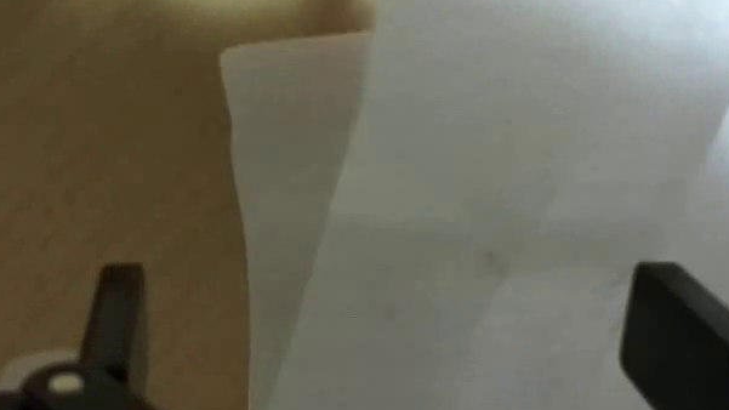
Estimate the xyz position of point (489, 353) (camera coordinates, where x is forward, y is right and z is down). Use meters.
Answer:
(0.233, 0.031, 0.038)

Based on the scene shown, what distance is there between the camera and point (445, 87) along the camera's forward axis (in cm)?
22.9

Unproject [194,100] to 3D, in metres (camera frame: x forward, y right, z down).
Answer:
(0.246, -0.048, -0.030)

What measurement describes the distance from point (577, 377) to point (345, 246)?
0.217ft

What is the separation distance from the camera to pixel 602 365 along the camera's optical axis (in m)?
0.233

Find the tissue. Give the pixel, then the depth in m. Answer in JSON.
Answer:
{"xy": [512, 164], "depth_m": 0.228}

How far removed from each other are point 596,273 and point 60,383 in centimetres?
15.3

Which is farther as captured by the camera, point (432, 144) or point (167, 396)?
point (167, 396)

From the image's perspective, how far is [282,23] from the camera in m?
0.241

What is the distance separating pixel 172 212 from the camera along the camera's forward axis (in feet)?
0.819

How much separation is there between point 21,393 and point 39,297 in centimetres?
15.9

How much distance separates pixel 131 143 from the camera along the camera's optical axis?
25.0 centimetres

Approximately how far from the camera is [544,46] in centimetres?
22.6

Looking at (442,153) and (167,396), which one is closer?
(442,153)

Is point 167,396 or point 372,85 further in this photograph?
point 167,396

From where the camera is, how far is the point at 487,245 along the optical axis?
0.232 meters

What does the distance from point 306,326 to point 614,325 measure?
77 mm

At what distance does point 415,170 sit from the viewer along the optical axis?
23.2 centimetres
